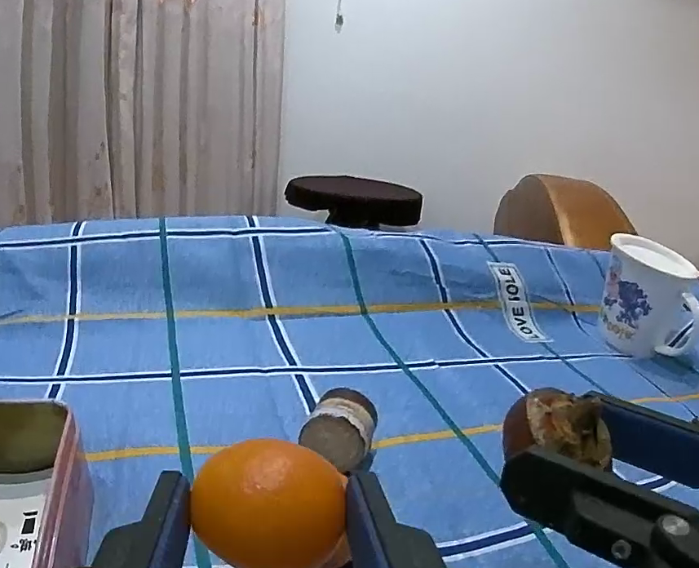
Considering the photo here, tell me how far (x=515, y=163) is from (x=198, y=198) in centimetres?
157.4

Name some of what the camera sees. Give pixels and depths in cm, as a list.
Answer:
- white mug [644, 297]: 41.0 cm
- small brown jar [338, 429]: 23.0 cm
- dark stool [353, 199]: 208.2 cm

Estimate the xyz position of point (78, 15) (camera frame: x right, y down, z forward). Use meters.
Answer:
(-0.686, -0.769, 1.086)

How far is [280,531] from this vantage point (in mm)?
102

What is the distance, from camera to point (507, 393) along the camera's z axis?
0.33 m

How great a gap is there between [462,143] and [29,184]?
79.74 inches

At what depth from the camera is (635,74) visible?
2.16 m

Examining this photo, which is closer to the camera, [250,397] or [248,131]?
[250,397]

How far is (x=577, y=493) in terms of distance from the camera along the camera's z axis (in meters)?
0.10

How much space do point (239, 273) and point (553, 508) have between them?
32.9 cm

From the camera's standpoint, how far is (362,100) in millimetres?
2517

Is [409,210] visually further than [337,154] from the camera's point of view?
No

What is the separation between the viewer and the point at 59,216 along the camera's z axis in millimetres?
1232

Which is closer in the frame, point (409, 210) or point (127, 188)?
point (127, 188)

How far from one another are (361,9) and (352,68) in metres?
0.33

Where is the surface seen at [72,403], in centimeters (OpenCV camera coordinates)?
(-15.9, 6.6, 25.1)

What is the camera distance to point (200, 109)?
6.159ft

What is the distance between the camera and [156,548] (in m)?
0.08
